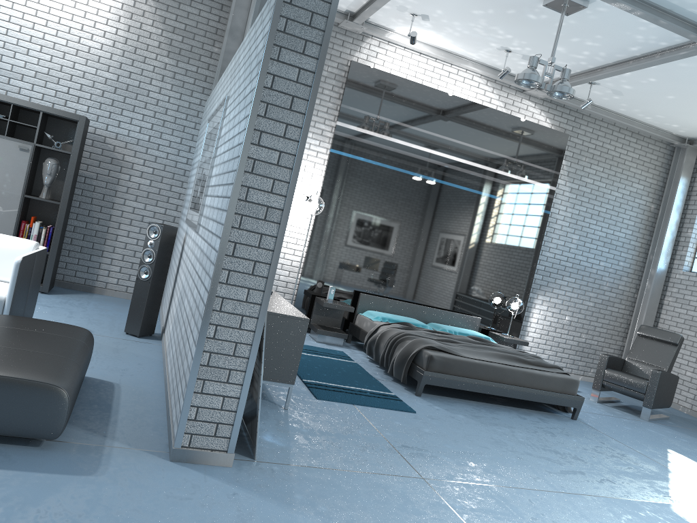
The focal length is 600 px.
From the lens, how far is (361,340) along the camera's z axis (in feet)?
24.0

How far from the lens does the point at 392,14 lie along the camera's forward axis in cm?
713

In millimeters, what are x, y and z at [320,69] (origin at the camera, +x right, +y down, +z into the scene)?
(-141, -981, 3089)

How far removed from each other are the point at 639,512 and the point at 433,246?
15.4 ft

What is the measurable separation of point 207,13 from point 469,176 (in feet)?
12.9

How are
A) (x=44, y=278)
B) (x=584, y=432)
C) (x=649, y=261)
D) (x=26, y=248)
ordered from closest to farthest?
(x=26, y=248) → (x=584, y=432) → (x=44, y=278) → (x=649, y=261)

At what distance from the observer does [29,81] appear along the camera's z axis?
664 centimetres

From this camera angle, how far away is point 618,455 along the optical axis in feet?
17.5

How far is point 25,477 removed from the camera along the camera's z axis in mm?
2579

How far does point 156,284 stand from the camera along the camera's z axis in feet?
18.1

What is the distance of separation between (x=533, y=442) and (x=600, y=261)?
5.04 meters

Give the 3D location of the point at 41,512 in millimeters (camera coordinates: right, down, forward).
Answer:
(-1193, 973, 2342)

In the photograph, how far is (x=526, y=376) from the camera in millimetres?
6140

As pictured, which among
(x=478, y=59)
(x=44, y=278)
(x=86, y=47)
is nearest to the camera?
(x=44, y=278)

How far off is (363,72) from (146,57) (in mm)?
2612

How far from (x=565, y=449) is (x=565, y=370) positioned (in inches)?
175

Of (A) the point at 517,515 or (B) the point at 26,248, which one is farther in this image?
(B) the point at 26,248

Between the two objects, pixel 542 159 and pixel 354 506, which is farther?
pixel 542 159

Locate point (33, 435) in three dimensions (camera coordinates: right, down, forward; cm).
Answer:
(-148, 81, 283)

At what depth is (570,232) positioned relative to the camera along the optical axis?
905cm

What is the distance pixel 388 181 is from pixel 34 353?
17.9ft

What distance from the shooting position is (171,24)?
7027mm

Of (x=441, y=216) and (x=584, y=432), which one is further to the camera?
(x=441, y=216)
